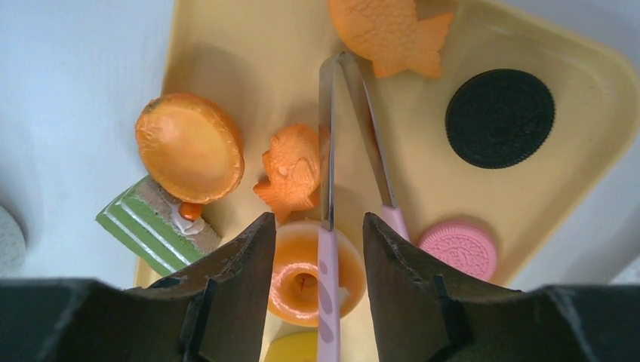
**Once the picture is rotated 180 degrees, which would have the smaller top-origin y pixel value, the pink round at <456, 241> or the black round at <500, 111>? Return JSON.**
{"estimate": "the pink round"}

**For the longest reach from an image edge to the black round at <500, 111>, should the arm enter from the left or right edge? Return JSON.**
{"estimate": "left"}

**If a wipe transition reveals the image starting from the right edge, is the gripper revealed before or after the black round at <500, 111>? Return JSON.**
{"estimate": "after"}

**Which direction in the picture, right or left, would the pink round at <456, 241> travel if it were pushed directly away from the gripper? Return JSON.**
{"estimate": "right"}

